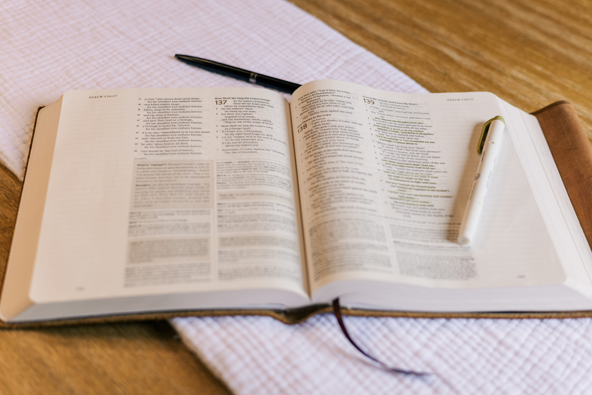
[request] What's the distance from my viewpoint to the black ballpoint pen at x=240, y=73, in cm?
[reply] 46.9 cm
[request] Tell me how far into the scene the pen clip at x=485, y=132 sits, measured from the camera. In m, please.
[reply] 0.414 m
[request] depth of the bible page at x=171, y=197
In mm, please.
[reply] 365 mm
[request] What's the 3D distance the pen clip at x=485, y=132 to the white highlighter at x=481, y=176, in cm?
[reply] 4.4 cm
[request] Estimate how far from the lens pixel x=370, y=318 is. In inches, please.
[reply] 14.1 in
